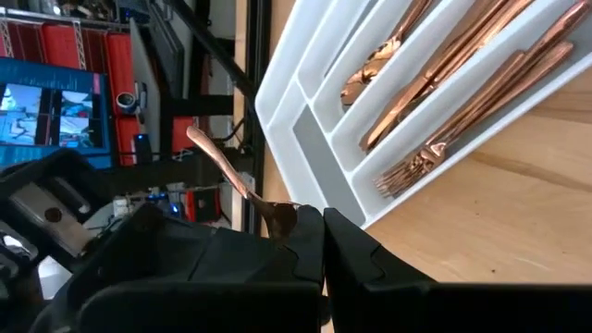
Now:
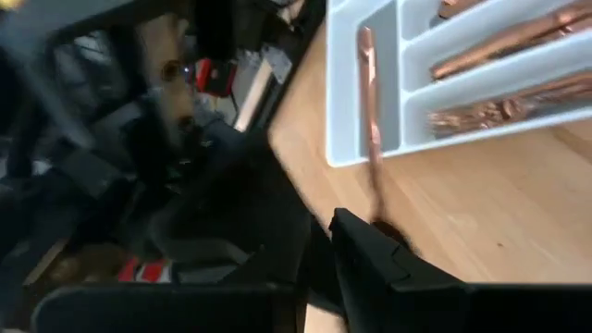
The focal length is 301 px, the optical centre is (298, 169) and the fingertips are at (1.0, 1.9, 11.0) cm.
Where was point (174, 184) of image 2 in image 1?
out of view
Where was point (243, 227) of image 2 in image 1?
out of view
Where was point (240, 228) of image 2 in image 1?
out of view
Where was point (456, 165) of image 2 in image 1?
[421, 213]
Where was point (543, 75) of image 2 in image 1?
[439, 119]
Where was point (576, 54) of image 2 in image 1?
[451, 96]
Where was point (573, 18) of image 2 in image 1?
[435, 72]
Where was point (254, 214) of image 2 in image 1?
out of view
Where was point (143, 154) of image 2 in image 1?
out of view
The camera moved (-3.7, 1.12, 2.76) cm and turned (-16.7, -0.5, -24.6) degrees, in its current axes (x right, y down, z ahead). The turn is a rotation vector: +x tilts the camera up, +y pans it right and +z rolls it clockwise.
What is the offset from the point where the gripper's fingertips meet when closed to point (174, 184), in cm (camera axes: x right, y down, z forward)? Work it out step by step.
In image 1: out of view, so can't triangulate
Estimated depth ≈ 11.1 cm
Right of the camera = (x - centre x) · depth / focal length = (174 - 298) · 11.1 / 301 = -4.6 cm
Down from the camera = (y - centre y) · depth / focal length = (184 - 169) · 11.1 / 301 = 0.6 cm
From the fingertips = (right, down, depth) - fingertips = (-4.6, 0.6, 11.1) - (1.0, 1.9, 11.0) = (-5.6, -1.3, 0.1) cm
If I closed now, would that point be between the fingertips? no
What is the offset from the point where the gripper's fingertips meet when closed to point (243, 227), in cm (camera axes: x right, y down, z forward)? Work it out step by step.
In image 1: out of view, so can't triangulate
Estimated depth ≈ 11.5 cm
Right of the camera = (x - centre x) · depth / focal length = (243 - 298) · 11.5 / 301 = -2.1 cm
Down from the camera = (y - centre y) · depth / focal length = (227 - 169) · 11.5 / 301 = 2.2 cm
From the fingertips = (right, down, depth) - fingertips = (-2.1, 2.2, 11.5) - (1.0, 1.9, 11.0) = (-3.1, 0.3, 0.5) cm
If I closed now, would that point be between the fingertips? maybe
